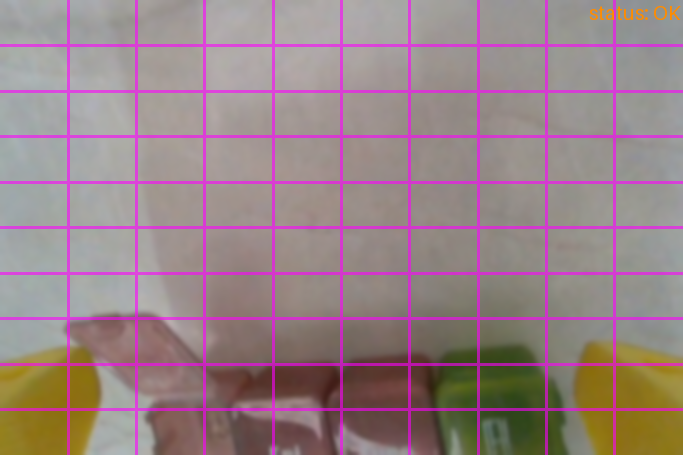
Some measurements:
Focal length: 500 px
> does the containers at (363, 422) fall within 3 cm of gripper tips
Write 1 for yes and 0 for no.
0
